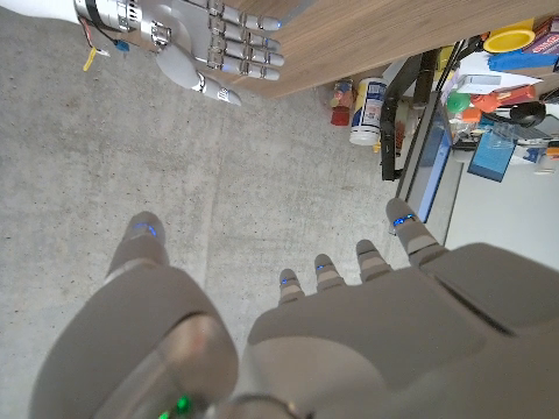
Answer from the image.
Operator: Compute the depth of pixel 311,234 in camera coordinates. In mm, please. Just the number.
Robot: 1221
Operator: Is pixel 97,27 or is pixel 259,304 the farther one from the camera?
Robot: pixel 259,304
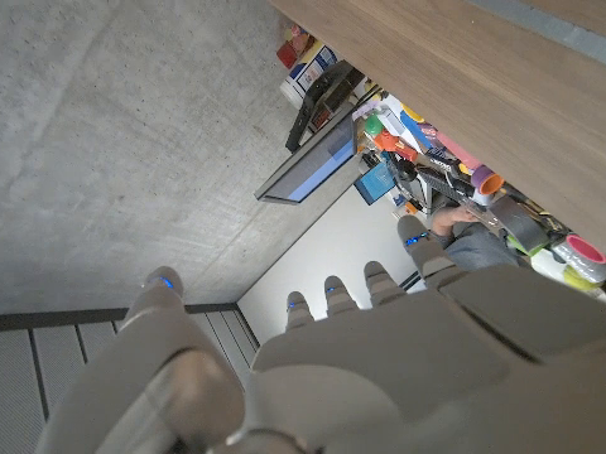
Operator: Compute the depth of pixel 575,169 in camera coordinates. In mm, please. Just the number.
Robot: 346
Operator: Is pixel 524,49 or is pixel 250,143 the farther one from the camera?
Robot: pixel 250,143
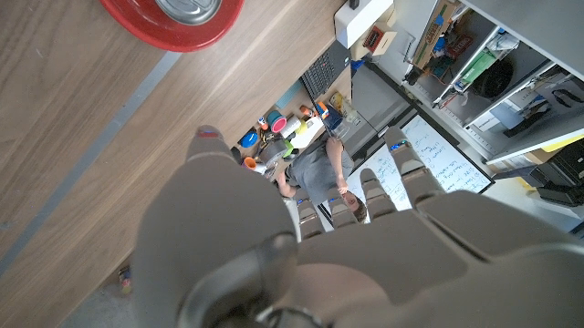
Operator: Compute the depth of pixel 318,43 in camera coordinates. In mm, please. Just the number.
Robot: 494
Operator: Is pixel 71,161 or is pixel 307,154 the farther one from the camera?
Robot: pixel 307,154
